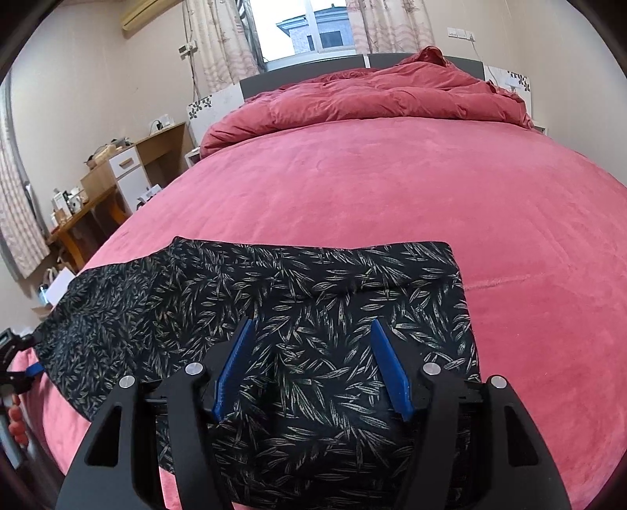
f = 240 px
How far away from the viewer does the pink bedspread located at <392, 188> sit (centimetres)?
~31.6 cm.
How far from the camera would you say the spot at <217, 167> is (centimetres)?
~63.8 cm.
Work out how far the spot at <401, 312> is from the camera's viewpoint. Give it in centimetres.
~14.0 cm.
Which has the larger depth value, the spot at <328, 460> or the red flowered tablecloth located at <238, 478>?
Not found.
